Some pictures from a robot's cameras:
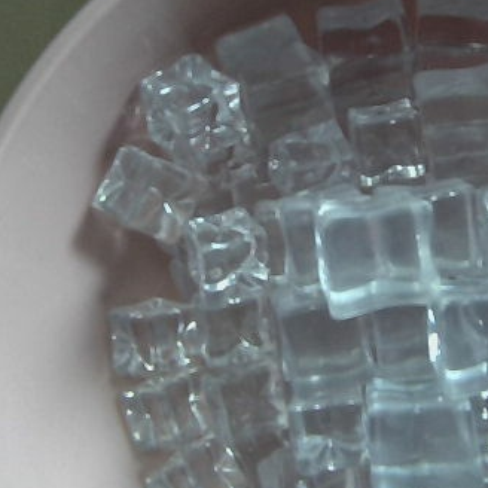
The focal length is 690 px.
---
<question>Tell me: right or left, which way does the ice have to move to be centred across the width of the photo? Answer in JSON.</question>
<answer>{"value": "right"}</answer>
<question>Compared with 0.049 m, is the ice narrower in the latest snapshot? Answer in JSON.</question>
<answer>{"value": true}</answer>
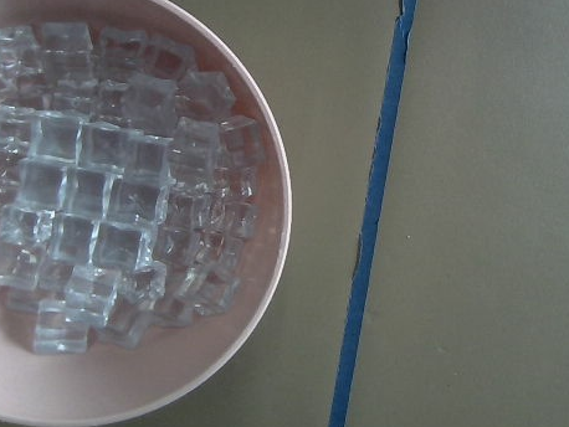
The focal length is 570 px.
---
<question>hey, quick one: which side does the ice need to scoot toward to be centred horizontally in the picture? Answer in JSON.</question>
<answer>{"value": "right"}</answer>
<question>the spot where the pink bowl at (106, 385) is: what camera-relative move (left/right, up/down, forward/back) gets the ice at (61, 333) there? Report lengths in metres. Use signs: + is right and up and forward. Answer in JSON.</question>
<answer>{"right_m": 0.030, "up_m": -0.021, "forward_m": -0.014}</answer>
